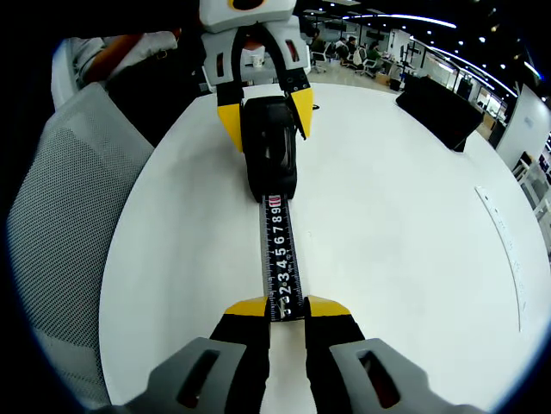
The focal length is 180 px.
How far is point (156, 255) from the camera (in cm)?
14.5
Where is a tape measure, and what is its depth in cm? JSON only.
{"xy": [286, 299], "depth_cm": 11.4}
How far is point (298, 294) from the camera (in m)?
0.12
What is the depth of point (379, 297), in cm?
12.0
